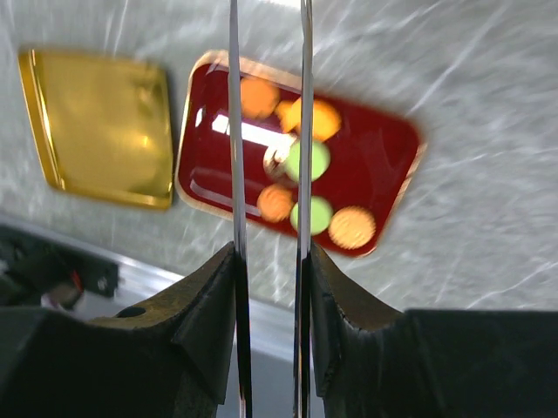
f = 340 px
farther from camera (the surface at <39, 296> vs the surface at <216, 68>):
surface at <39, 296>
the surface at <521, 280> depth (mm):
384
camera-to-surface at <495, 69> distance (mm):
302
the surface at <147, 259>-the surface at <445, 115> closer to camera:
surface at <445, 115>
